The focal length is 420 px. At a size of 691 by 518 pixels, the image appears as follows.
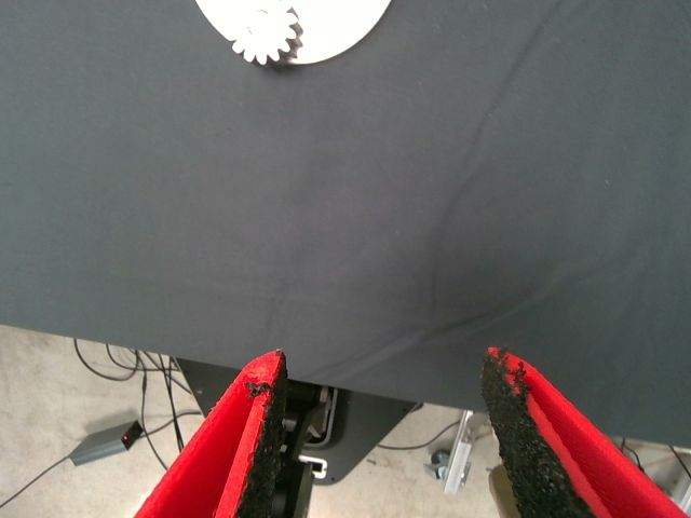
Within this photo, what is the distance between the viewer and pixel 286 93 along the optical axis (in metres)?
0.276

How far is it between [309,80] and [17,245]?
25.8 centimetres

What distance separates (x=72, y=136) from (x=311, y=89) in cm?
17.4

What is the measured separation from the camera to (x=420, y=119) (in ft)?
0.909

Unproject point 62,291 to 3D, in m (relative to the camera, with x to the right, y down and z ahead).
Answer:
(-0.231, 0.031, 0.326)

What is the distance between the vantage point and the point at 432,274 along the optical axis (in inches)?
12.06

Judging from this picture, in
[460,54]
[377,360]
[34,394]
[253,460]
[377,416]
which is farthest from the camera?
[34,394]

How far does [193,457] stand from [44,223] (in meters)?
0.327

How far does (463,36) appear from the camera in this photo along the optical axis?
0.859 ft

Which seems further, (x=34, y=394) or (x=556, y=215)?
(x=34, y=394)

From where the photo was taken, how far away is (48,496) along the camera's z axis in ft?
4.199

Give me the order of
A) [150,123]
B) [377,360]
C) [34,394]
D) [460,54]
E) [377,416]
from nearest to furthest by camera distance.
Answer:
[460,54], [150,123], [377,360], [377,416], [34,394]

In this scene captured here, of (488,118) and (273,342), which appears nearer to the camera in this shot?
(488,118)

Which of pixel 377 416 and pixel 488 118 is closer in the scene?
pixel 488 118

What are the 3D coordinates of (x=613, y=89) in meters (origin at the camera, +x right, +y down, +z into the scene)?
(0.170, -0.107, 0.266)

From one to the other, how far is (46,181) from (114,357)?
107.3 cm

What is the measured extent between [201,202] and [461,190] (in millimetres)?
187

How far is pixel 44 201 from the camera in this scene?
1.004 feet

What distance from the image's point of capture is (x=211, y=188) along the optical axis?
0.977 feet

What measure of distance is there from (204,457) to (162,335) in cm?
29.7

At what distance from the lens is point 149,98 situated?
0.281 metres

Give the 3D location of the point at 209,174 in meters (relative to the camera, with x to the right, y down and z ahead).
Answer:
(-0.102, -0.057, 0.295)

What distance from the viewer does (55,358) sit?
1.201 m
